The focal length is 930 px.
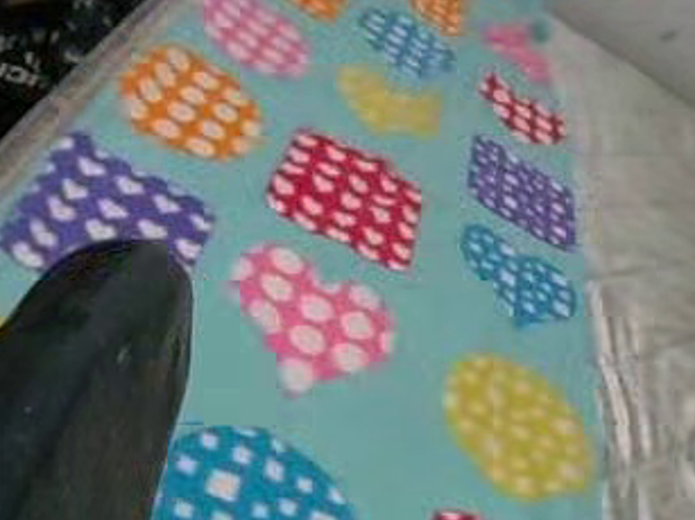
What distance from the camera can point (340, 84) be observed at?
909 mm

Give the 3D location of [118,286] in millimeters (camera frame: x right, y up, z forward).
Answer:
(-21, -2, 87)

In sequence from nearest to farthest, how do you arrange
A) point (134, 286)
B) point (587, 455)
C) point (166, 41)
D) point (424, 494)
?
1. point (134, 286)
2. point (424, 494)
3. point (587, 455)
4. point (166, 41)

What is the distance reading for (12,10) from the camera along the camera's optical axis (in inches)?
46.27

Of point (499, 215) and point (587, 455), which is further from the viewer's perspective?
point (499, 215)

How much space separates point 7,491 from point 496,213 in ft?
2.795

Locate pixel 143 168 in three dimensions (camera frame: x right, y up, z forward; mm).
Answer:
(-146, 67, 682)

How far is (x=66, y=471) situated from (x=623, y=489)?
0.690 meters

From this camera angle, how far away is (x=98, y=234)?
2.013 feet

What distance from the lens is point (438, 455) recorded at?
2.043 feet

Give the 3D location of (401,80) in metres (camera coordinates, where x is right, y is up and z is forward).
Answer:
(0.060, 0.194, 0.981)

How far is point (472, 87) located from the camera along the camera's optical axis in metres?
1.061

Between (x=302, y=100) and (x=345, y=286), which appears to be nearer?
(x=345, y=286)

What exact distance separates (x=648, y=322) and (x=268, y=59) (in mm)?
453

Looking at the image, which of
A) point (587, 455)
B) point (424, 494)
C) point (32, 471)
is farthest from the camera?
point (587, 455)

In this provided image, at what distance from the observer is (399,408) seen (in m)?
0.639

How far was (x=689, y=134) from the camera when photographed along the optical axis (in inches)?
54.09

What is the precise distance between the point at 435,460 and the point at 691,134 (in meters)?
0.957

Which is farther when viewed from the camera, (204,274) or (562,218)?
(562,218)

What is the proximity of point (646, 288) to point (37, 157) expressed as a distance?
617 millimetres

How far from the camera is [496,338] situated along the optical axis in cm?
74.9

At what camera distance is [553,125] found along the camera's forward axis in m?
1.120

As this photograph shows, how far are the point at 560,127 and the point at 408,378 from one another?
1.877 feet
